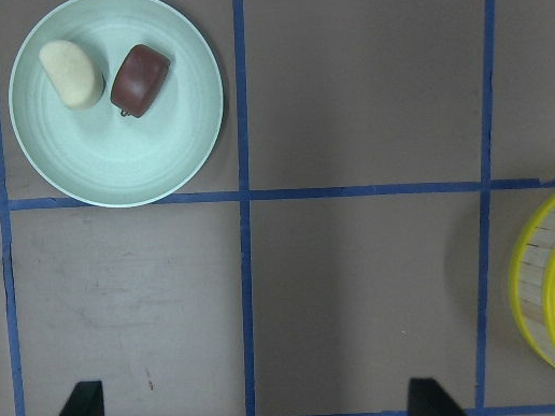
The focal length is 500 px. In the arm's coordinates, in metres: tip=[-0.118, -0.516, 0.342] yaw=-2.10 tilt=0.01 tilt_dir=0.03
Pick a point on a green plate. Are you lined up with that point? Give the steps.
Green plate: at (109, 159)
Where the gripper would land: (228, 236)
Error right in the picture ≈ -0.118 m
Error up in the picture ≈ 0.078 m
Picture right, in the arm's axes = (cos(yaw), sin(yaw)) = (cos(-2.10), sin(-2.10)) = (-0.505, -0.863)
Picture up, in the arm's axes = (-sin(yaw), cos(yaw)) = (0.863, -0.505)
Move = error right × picture right + error up × picture up = -0.118 × (-0.505, -0.863) + 0.078 × (0.863, -0.505) = (0.127, 0.062) m
Goal = tip + move = (-0.118, -0.516) + (0.127, 0.062) = (0.009, -0.454) m
Length of the move = √(0.127² + 0.062²) = 0.141 m
Lined up (within 0.02 m)? 0.141 ≥ 0.02, so no
